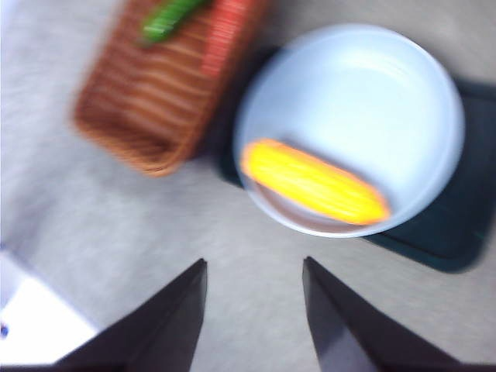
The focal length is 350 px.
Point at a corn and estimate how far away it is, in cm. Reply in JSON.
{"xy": [322, 187], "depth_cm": 29.8}
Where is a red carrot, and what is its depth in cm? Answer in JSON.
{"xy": [229, 12], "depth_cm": 36.4}
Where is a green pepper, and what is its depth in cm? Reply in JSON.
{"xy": [171, 13], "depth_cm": 43.0}
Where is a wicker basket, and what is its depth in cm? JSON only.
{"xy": [147, 102], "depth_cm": 45.3}
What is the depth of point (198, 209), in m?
0.396
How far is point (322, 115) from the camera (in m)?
0.354
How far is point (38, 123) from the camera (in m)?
0.552
